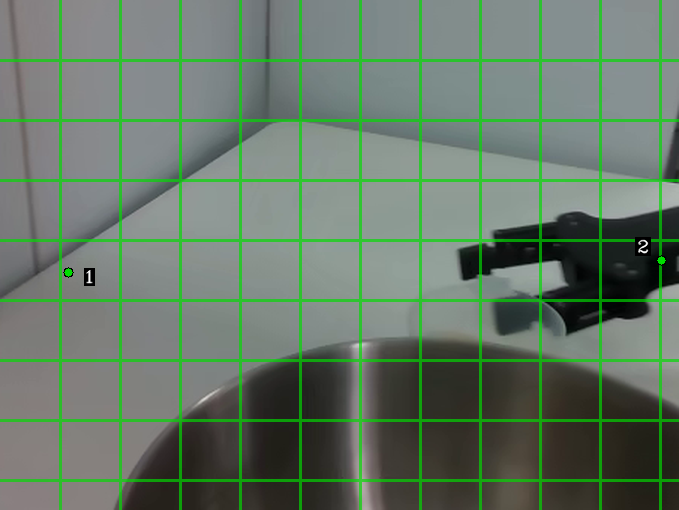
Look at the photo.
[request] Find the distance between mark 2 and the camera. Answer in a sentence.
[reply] Measured from the camera, mark 2 is 46.8 cm away.
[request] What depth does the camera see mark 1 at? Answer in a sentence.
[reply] The camera's distance to mark 1 comes out to 60.9 cm.
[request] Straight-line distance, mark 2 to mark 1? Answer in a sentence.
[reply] Going straight from mark 2 to mark 1 covers 37.2 cm.
